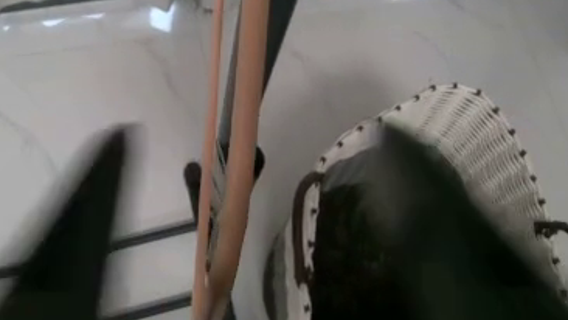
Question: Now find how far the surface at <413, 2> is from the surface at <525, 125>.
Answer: about 39 cm

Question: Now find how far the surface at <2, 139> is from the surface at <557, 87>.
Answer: about 129 cm

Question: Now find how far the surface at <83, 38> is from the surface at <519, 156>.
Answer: about 89 cm

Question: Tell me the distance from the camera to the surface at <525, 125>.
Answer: about 125 cm

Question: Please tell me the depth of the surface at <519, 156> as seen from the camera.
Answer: about 72 cm

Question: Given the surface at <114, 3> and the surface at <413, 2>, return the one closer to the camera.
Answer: the surface at <114, 3>

